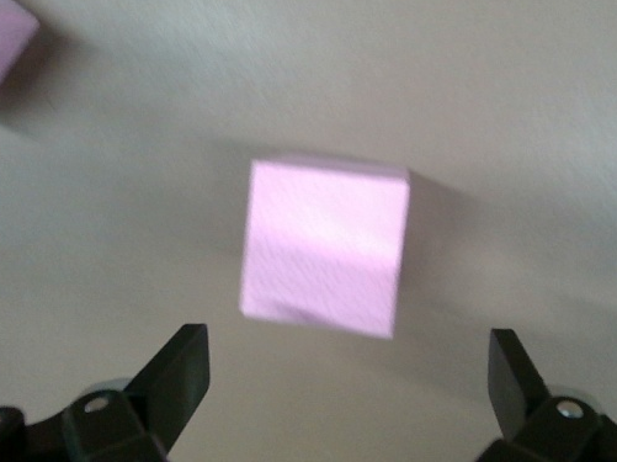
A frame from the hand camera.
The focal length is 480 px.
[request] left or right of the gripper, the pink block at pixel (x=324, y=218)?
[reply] left
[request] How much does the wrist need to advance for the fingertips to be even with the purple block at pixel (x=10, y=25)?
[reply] 2.9 inches
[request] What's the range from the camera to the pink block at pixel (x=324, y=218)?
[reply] 7.0 inches
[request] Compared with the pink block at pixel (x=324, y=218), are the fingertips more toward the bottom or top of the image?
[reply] bottom
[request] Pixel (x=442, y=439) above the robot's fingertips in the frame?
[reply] no
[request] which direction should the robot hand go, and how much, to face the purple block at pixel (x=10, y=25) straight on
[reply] left by 6.6 inches, then up by 5.0 inches
